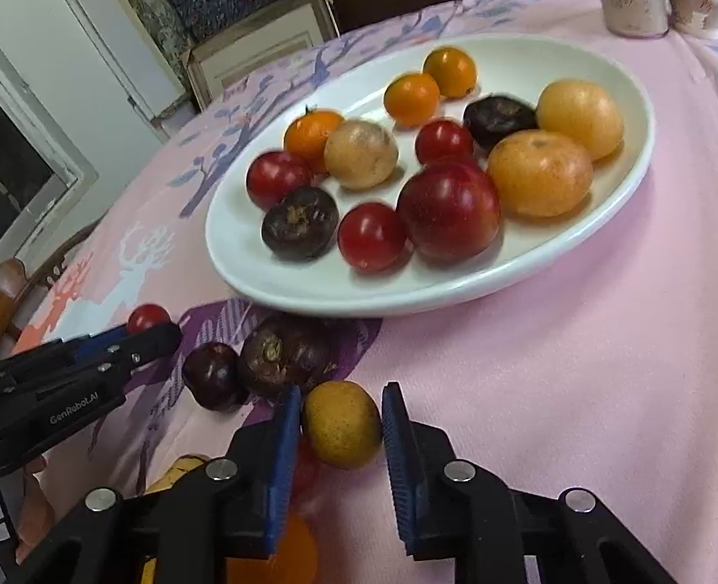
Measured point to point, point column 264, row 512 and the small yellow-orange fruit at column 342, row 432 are 5.6 cm apart.
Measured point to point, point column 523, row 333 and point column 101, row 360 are 17.8 cm apart.
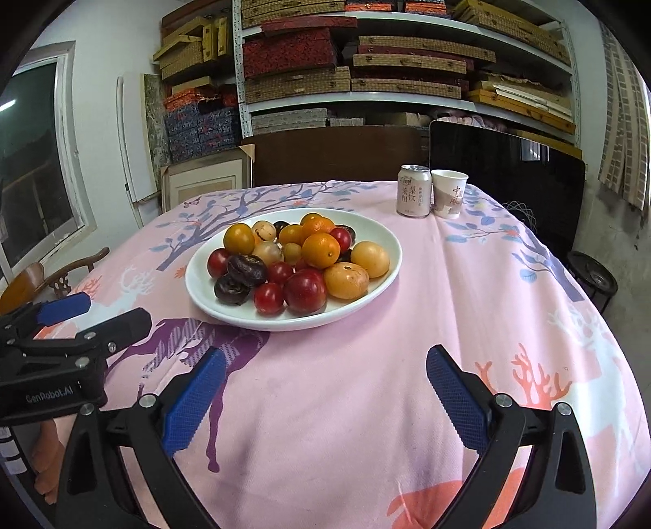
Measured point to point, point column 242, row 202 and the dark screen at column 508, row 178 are 114.3 cm apart.
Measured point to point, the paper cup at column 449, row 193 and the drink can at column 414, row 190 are 6.7 cm apart.
